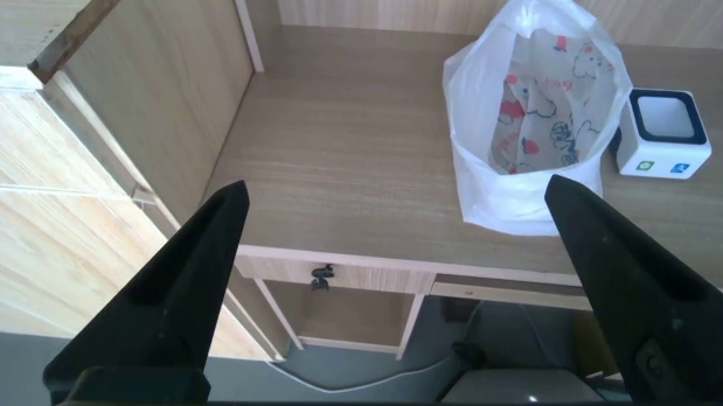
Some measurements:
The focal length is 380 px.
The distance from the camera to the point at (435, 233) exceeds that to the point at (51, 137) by 16.9 cm.
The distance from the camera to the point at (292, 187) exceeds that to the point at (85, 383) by 45.7 cm.
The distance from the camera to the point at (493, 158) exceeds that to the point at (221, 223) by 42.2 cm.
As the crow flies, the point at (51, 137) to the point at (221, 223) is 29.8 cm.
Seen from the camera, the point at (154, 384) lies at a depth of 6.6 cm.
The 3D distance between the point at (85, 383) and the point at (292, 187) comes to 46.2 cm.
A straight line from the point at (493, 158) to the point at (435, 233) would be 14.3 cm long.
